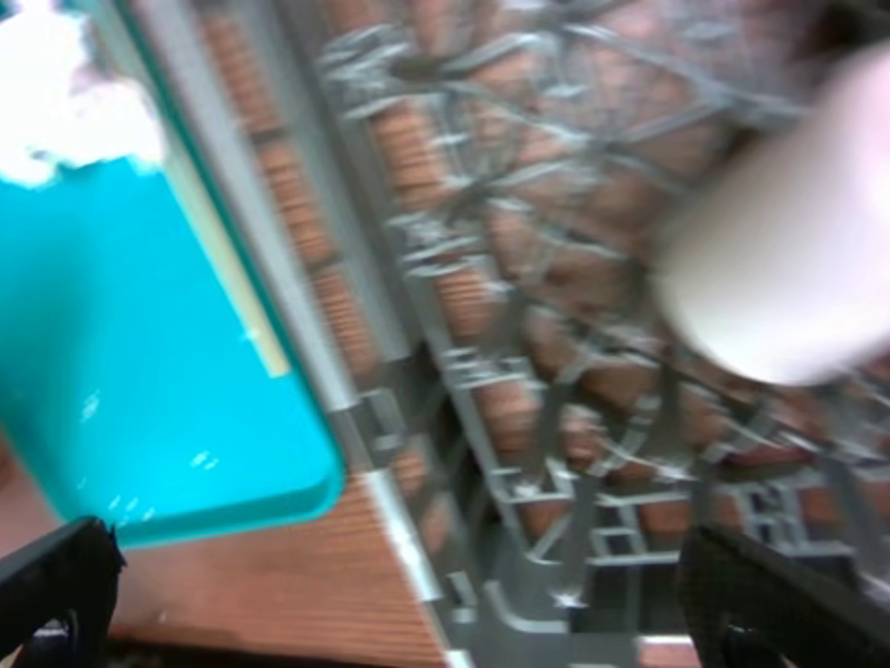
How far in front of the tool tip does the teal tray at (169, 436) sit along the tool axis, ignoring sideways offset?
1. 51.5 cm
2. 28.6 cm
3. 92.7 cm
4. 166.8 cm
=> 2.
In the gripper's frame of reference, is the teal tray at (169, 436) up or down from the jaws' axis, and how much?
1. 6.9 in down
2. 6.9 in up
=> 1.
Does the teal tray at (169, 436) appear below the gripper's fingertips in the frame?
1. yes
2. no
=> 2.
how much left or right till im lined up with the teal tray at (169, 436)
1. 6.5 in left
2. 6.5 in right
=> 1.
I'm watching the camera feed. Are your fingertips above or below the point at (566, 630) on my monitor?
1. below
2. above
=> 2.
